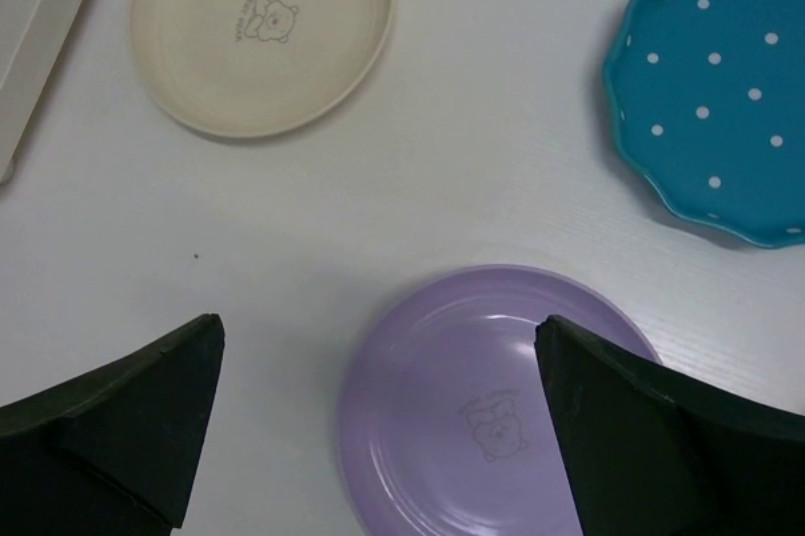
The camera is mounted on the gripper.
The straight-line distance between the gripper tips and the blue plate at (705, 63) is 307 millimeters.
The straight-line distance between the gripper tips and the lavender plate at (450, 460) is 212 millimeters.
The straight-line distance between the gripper tips and the cream plate at (260, 20) is 320 millimeters.
